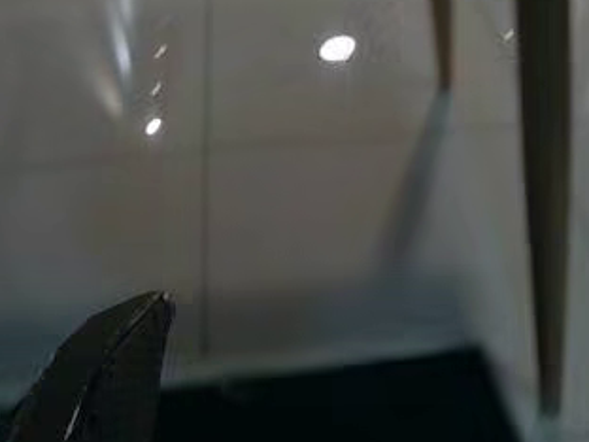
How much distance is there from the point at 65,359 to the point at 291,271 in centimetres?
92.3

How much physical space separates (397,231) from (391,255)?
0.045 m

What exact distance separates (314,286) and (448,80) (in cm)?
47.7

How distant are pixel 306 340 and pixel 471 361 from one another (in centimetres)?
19.7

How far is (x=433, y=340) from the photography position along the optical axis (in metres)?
0.922

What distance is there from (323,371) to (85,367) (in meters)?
0.832

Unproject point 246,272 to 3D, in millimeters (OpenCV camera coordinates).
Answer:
(-62, 68, 1015)

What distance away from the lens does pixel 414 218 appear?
106.6 centimetres

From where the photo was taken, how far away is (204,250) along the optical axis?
41.32 inches

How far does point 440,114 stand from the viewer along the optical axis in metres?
1.224

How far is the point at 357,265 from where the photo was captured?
39.90 inches

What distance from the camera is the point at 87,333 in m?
0.099

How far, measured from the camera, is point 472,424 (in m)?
0.845

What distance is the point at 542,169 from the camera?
25.69 inches

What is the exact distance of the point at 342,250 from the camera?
1.034 metres

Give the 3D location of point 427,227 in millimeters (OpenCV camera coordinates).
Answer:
(184, 9, 1053)

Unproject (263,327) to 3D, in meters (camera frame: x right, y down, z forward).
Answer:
(-0.037, 0.131, 0.953)

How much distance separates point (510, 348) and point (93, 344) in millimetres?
872
